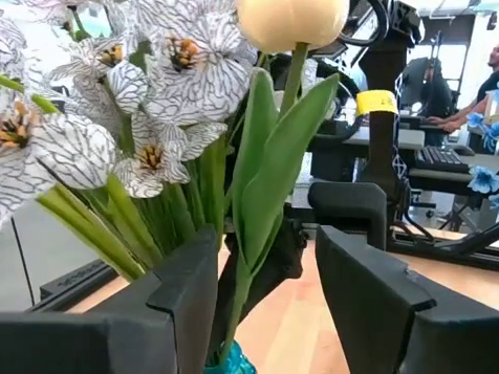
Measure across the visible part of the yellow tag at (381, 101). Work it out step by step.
Real size ≈ 5.8 cm
Edge pixels: (357, 103), (396, 101)
Size in the image = √((396 - 357)² + (103 - 101)²) = 39 px
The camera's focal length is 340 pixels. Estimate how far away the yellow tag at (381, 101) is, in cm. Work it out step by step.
Distance from the camera = focal length · real size / size in the image = 340 · 5.8 / 39 = 50.6 cm
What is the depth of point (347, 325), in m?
0.084
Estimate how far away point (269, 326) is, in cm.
42.6
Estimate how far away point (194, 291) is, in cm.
7.1
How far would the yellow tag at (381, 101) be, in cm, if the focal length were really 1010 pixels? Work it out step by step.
Distance from the camera = focal length · real size / size in the image = 1010 · 5.8 / 39 = 150.2 cm
